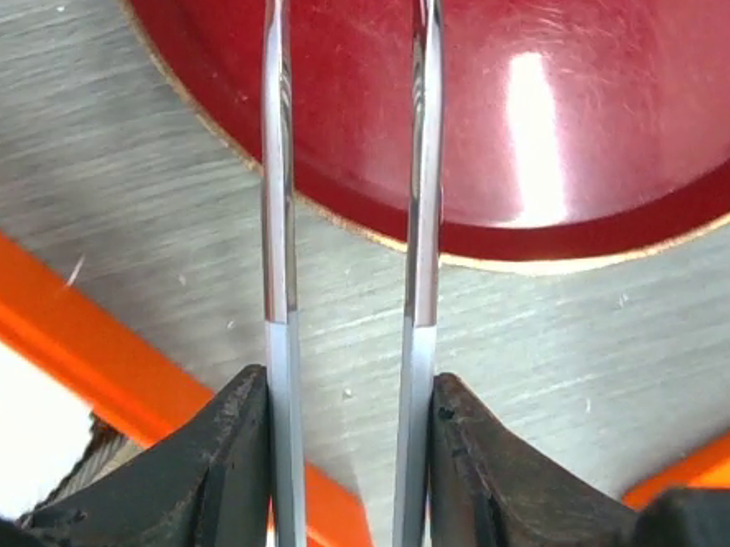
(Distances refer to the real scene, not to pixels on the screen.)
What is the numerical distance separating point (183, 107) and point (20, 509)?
0.158 metres

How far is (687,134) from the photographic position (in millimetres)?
269

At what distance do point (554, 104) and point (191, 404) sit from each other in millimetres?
170

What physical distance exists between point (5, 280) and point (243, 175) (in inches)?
3.39

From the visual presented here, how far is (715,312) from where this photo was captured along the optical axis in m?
0.296

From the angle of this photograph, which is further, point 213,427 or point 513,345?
point 513,345

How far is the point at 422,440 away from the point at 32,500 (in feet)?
0.627

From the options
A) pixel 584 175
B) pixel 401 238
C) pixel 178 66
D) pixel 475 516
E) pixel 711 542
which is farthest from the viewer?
pixel 584 175

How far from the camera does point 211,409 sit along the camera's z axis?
0.378 feet

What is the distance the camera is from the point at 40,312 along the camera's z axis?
0.738 feet

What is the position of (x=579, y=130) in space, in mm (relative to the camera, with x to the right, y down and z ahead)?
(79, -52, 264)

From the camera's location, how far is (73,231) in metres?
0.254

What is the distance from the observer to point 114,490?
3.22 inches

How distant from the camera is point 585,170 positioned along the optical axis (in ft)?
0.879

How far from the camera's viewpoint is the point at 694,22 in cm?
25.9

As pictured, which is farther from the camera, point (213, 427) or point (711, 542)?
point (213, 427)

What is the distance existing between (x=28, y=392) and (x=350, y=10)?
7.00 inches

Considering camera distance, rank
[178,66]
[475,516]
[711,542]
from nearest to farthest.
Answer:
[711,542] → [475,516] → [178,66]

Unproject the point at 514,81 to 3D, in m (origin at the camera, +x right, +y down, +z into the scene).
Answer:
(0.053, -0.068, 0.257)

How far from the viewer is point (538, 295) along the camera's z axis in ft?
0.931

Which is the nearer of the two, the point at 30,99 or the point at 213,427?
the point at 213,427

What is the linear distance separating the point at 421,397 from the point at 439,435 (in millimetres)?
15

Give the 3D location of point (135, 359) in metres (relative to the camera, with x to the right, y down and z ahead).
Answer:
(-0.081, 0.031, 0.251)
